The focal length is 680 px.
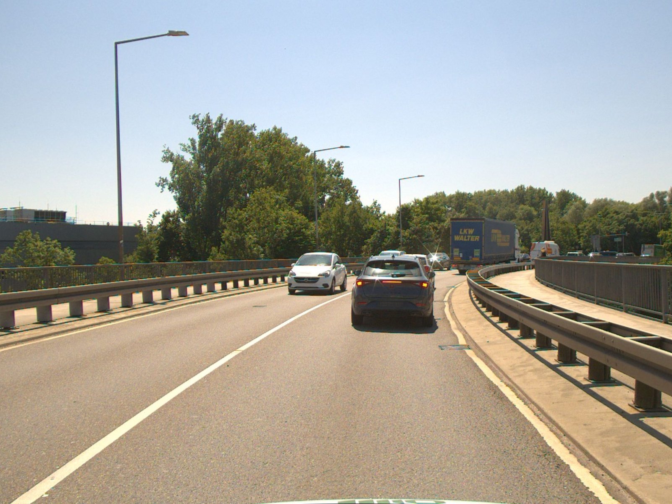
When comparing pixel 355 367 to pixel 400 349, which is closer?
pixel 355 367

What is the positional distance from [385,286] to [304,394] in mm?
6137

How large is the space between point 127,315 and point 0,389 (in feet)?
32.9

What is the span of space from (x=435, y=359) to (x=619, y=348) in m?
3.95

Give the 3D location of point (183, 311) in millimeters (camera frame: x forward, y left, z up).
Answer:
(17768, 3955, -1463)

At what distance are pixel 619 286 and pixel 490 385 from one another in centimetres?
872

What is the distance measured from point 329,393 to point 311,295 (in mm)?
16684

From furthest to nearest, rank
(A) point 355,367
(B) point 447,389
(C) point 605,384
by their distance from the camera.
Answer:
(A) point 355,367, (B) point 447,389, (C) point 605,384

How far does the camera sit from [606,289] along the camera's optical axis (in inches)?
634

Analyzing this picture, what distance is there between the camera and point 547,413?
6.31m

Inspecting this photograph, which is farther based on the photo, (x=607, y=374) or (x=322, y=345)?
(x=322, y=345)

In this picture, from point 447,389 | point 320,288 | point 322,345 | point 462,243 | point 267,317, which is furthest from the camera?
point 462,243

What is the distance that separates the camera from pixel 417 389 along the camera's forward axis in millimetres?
7591

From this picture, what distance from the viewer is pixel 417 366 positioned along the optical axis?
358 inches

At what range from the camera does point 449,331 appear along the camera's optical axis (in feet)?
43.1

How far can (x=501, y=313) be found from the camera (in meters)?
13.9

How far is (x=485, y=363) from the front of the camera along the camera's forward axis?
902cm

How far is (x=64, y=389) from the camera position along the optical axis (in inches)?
296

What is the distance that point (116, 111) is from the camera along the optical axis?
23960 mm

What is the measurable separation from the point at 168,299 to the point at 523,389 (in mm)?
14693

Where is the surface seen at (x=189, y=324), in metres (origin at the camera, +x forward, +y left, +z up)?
(14.36, 3.08, -1.46)

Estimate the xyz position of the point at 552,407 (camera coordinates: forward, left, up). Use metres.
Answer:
(6.38, -2.05, -1.40)

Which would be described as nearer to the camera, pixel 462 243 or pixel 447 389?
pixel 447 389
